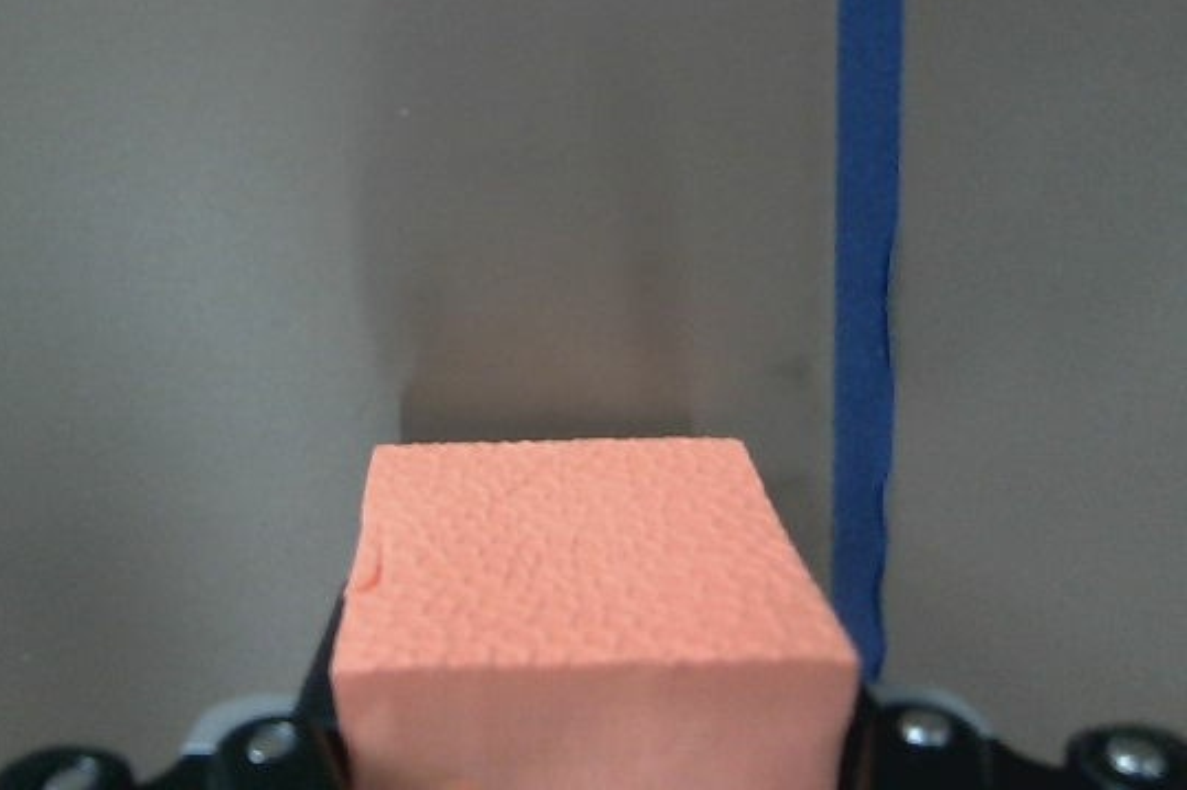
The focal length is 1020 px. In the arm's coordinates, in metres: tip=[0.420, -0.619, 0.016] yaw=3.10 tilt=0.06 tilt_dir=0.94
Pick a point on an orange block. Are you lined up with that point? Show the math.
Orange block: pixel (597, 615)
Spot straight below the gripper: (559, 578)
Gap right in the picture ≈ 0.003 m
Gap up in the picture ≈ 0.023 m (measured in the arm's xy plane; from this camera angle, the point appears below the landing spot)
Picture right, in the arm's axes = (cos(yaw), sin(yaw)) = (cos(3.10), sin(3.10)) = (-0.999, 0.042)
Picture up, in the arm's axes = (-sin(yaw), cos(yaw)) = (-0.042, -0.999)
Move = gap right · picture right + gap up · picture up = 0.003 · (-0.999, 0.042) + 0.023 · (-0.042, -0.999) = (-0.004, -0.023) m
Goal = tip + move = (0.420, -0.619) + (-0.004, -0.023) = (0.416, -0.642) m
Distance to move = √((-0.004)² + (-0.023)²) = 0.023 m
Lined up (within 0.02 m)? 0.023 ≥ 0.02, so no
